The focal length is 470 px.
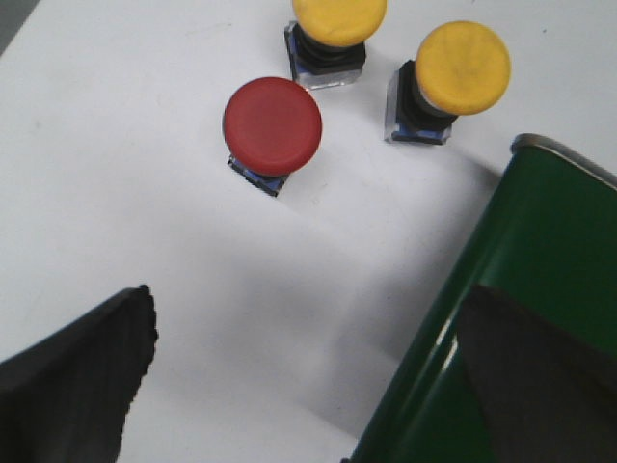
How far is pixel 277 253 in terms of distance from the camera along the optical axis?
0.829ft

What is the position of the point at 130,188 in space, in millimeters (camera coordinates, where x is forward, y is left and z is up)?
(248, 93, 11)

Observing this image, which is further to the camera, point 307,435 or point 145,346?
point 307,435

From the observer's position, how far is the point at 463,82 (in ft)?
0.62

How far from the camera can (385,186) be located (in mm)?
260

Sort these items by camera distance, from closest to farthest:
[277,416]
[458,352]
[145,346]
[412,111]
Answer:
[145,346], [458,352], [412,111], [277,416]

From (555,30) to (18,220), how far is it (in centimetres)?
31.2

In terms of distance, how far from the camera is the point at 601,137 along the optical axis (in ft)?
0.89

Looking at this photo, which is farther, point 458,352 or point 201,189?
point 201,189

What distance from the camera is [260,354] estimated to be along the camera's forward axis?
248 mm

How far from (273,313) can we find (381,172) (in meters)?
0.10

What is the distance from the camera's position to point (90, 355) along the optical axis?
0.08m

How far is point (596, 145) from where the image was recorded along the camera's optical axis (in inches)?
10.69

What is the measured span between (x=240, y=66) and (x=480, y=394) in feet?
0.69

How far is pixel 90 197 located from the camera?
0.25 meters

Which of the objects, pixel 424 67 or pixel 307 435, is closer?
pixel 424 67

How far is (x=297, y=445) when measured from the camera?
0.808 ft

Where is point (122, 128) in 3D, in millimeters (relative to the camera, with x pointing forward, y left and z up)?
(250, 98, 43)

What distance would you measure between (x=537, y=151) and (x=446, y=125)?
4.6 cm

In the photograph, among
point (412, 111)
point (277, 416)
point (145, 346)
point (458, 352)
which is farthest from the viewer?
point (277, 416)

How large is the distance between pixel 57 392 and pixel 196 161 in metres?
0.19

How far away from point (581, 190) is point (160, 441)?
0.750ft

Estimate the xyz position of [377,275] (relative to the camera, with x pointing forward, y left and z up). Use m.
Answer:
(0.256, -0.037, -0.035)
